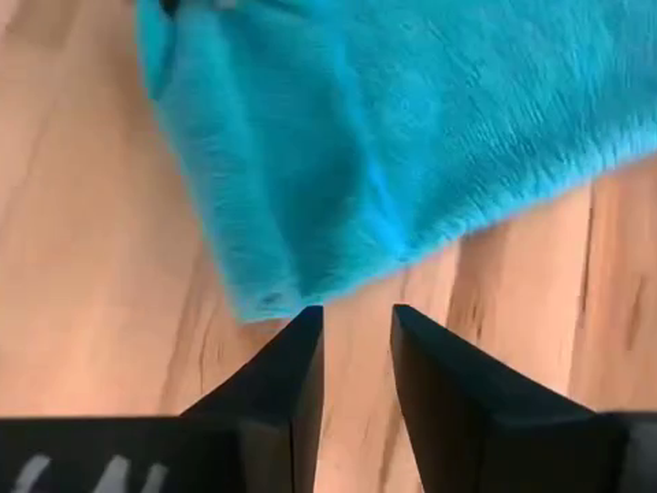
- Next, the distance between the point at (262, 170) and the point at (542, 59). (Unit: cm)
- ~11.9 centimeters
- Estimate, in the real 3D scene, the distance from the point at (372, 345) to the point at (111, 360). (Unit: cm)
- ~9.7 centimeters
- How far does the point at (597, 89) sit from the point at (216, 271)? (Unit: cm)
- ~16.2 centimeters
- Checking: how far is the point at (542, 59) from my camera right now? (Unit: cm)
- ~17.7 centimeters
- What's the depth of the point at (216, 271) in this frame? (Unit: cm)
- ~16.7 centimeters
